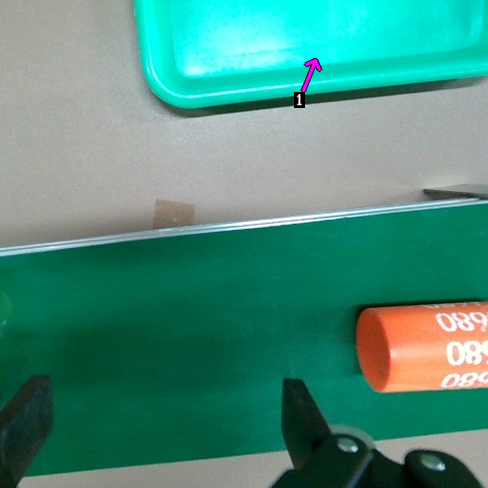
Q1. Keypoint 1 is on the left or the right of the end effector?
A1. Right.

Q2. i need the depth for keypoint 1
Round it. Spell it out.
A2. Twenty-seven centimetres.

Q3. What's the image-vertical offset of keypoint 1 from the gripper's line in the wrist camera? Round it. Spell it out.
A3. Up seventeen centimetres.

